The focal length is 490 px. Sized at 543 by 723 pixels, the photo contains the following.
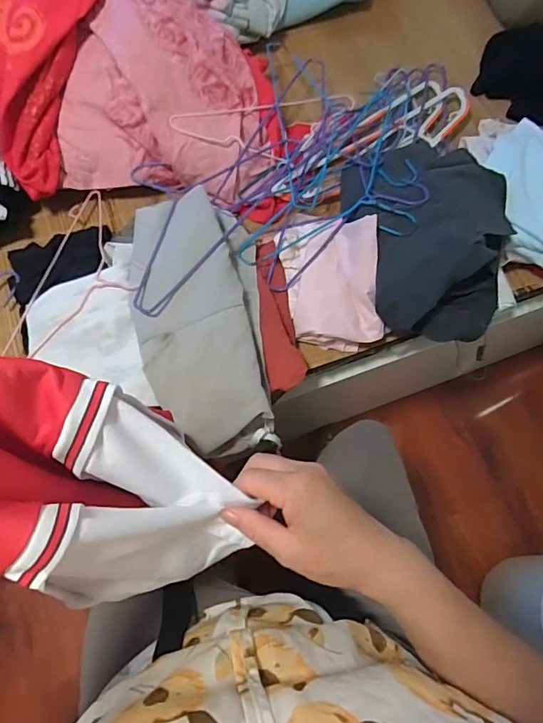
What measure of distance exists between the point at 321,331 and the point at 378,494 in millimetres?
235

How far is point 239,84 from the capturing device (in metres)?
0.828

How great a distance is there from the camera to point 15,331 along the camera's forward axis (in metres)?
0.732

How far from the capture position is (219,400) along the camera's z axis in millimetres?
612

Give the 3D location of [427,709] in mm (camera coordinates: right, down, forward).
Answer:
(92, 205, 287)

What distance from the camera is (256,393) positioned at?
0.612 metres

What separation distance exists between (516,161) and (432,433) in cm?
60.9

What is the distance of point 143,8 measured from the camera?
752 millimetres

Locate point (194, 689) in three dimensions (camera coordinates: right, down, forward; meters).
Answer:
(-0.052, 0.219, 0.325)

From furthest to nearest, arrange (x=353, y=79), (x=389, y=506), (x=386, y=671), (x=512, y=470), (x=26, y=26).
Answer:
(x=512, y=470)
(x=353, y=79)
(x=26, y=26)
(x=389, y=506)
(x=386, y=671)

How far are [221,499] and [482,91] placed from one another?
96.0 cm

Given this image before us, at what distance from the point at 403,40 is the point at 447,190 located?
0.475 metres

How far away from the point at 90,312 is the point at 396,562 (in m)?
0.522

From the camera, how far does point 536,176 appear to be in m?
0.764

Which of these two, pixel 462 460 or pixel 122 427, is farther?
pixel 462 460

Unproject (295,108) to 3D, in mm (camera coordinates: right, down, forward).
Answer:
(45, -475, 916)

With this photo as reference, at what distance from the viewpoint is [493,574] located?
42.46 inches

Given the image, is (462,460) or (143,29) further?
(462,460)

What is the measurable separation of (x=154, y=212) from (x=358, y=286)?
32.2 centimetres

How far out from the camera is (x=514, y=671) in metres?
0.333

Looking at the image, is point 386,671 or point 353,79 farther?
point 353,79

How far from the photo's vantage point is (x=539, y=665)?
0.344 m

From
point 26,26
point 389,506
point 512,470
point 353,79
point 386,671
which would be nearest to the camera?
point 386,671
